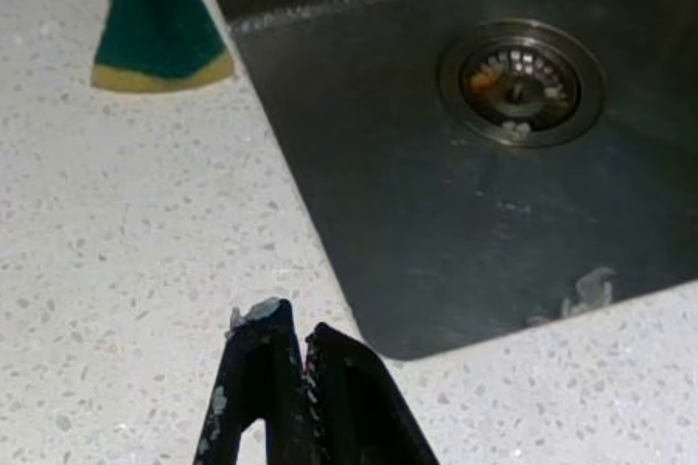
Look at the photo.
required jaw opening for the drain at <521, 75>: 4.6 inches
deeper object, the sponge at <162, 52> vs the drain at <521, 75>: the drain
